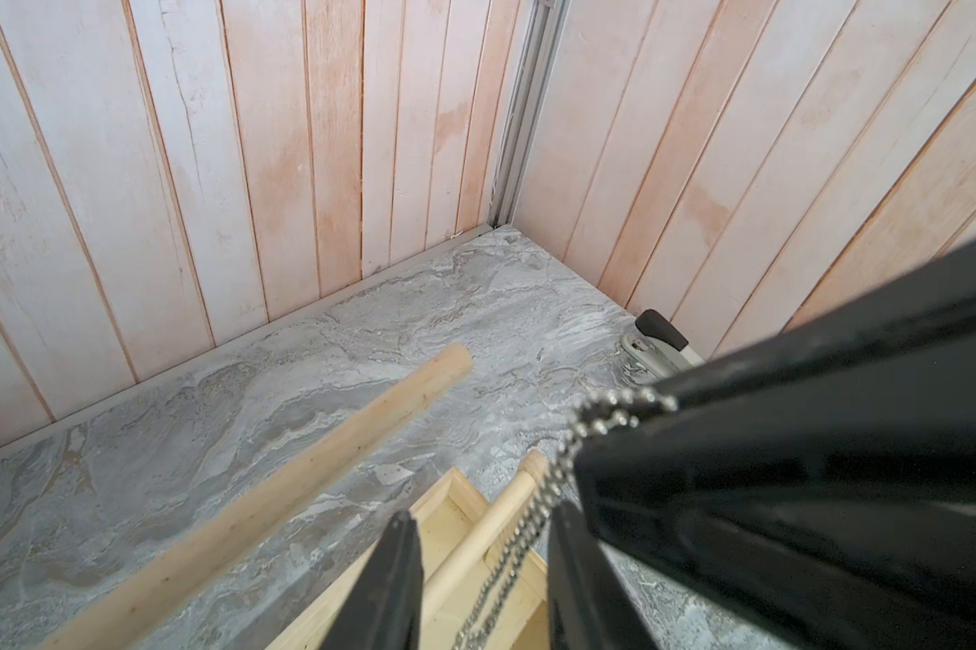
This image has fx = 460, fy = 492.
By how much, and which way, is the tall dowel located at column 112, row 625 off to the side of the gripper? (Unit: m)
left: 0.115 metres
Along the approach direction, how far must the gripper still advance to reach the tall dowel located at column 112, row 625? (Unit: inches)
about 0.7 inches
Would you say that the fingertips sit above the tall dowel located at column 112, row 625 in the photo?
yes
